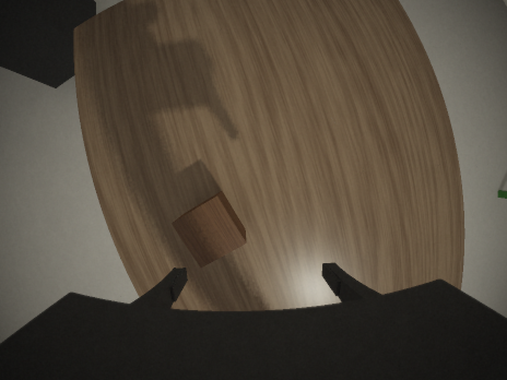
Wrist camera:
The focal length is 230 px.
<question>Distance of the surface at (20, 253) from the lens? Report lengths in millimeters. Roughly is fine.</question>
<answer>968</answer>
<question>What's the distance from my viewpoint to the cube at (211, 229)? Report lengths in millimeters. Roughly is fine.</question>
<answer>227</answer>
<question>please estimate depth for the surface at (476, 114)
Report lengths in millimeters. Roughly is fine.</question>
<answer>1053</answer>
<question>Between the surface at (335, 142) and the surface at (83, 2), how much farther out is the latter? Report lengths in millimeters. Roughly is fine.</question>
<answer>426</answer>
